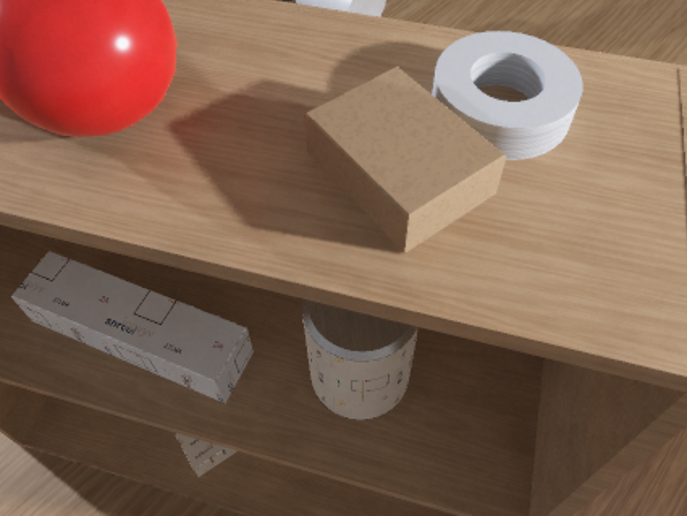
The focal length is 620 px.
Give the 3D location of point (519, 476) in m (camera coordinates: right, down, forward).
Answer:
(0.121, 0.148, 0.439)

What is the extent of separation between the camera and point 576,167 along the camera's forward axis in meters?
0.259

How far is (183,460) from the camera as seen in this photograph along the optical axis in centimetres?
70.0

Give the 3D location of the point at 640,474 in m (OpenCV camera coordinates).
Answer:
(0.614, 0.443, 1.321)

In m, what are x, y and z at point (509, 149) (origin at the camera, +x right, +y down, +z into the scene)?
(0.069, -0.045, 0.256)

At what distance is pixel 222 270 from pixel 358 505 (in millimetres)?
506

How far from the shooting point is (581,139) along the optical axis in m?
0.267

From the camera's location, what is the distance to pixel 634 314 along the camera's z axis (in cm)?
22.1

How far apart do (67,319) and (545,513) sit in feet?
1.146

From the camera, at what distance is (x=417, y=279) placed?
0.230 meters

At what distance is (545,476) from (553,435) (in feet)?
0.083

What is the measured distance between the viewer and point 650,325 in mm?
219

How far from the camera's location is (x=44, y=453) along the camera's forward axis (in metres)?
0.716

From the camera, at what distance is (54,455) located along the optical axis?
0.714 metres

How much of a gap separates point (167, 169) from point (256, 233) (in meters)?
0.053

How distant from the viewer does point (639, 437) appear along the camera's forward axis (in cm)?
25.6
